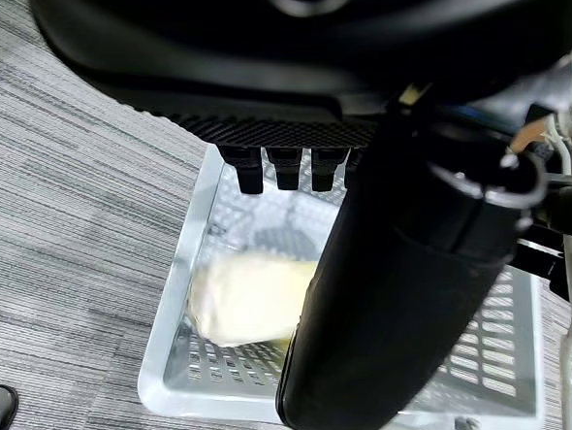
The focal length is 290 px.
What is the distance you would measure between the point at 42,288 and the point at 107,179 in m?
0.262

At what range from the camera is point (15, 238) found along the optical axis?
0.606 m

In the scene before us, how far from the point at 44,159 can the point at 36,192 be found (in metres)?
0.079

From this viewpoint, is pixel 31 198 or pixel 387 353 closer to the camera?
pixel 387 353

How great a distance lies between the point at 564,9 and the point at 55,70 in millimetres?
988

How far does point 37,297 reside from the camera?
0.585m

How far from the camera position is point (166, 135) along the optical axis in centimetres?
83.6

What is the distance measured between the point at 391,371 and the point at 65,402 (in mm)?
703

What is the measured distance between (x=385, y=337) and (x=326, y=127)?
0.053 metres

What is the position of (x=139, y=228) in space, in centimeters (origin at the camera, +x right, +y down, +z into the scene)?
(-33.5, 3.4, 71.1)

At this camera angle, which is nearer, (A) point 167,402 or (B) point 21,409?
(A) point 167,402

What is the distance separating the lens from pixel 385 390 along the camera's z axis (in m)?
0.067

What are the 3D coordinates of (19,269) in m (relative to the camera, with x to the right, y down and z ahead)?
(-0.496, 0.103, 0.589)

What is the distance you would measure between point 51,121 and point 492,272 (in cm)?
90.0

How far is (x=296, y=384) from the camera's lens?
78mm

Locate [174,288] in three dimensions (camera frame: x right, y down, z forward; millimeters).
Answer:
(-73, 50, 201)

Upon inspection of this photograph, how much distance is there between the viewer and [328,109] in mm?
62

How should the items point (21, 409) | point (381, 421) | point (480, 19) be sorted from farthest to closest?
point (21, 409)
point (381, 421)
point (480, 19)

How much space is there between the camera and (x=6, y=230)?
60.3 cm

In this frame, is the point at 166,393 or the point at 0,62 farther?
the point at 0,62

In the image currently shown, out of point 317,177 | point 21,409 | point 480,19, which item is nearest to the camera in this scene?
point 480,19

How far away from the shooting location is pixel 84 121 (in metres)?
0.752

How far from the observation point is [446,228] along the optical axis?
0.155 feet
